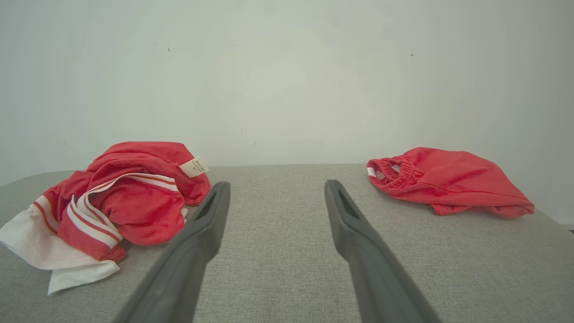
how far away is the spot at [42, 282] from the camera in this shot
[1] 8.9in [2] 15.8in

1

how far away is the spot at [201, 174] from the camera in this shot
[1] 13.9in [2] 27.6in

1

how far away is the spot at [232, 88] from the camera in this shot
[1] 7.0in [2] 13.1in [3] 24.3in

3

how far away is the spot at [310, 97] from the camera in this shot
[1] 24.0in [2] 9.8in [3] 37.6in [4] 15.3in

1

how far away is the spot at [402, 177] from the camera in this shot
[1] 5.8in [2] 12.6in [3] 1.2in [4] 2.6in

2

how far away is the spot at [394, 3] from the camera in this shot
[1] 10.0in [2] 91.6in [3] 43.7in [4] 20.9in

4

